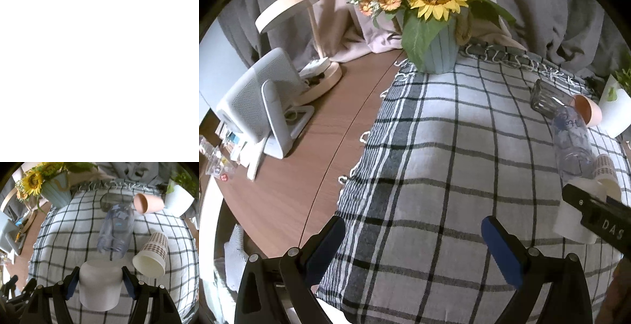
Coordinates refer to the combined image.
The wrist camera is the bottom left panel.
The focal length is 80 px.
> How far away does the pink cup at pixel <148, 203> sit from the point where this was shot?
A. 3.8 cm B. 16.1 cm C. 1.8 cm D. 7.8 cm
B
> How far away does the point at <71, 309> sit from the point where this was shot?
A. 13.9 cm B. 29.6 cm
A
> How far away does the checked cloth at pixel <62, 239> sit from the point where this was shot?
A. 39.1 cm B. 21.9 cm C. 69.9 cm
B
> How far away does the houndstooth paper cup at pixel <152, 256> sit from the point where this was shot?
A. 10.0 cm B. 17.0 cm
A
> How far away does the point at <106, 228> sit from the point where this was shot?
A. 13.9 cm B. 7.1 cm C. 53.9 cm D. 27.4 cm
A
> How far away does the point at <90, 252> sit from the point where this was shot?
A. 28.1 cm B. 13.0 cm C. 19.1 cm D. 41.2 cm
C
